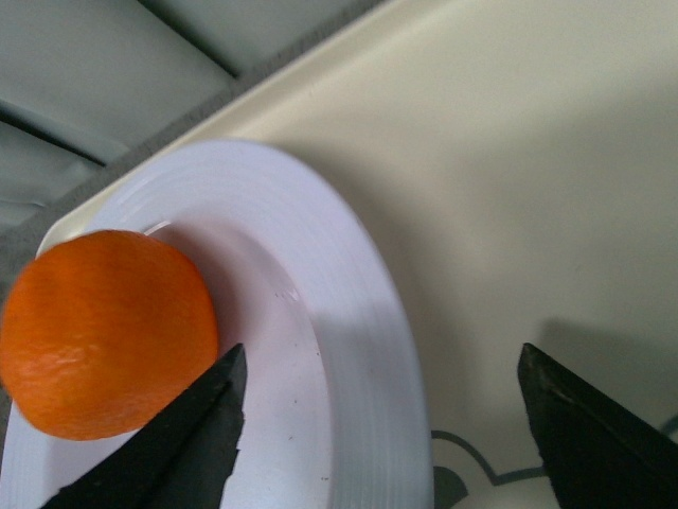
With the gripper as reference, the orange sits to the left.
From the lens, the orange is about 12.4 centimeters away.
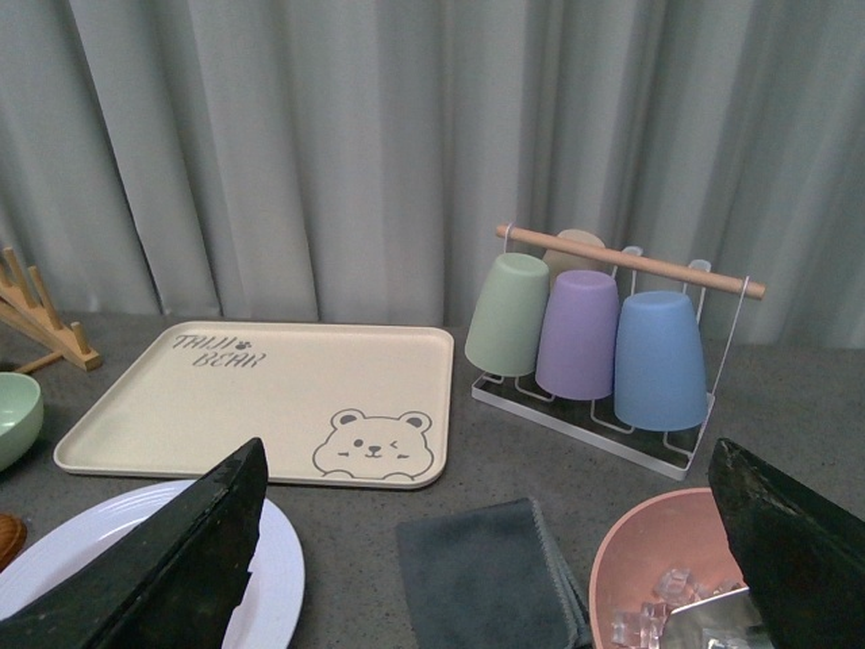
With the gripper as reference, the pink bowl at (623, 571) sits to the right.
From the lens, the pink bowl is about 34.4 centimeters away.
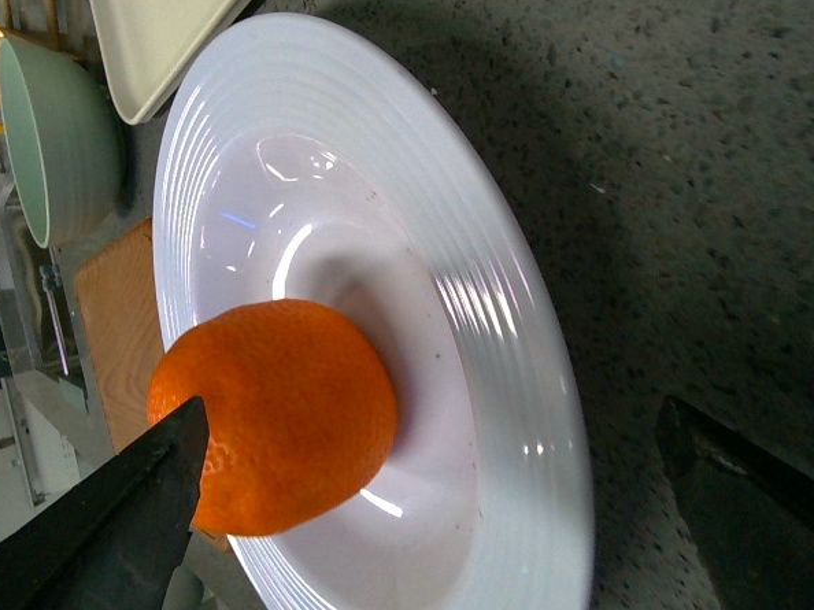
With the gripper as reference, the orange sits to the left.
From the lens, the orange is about 15.1 centimeters away.
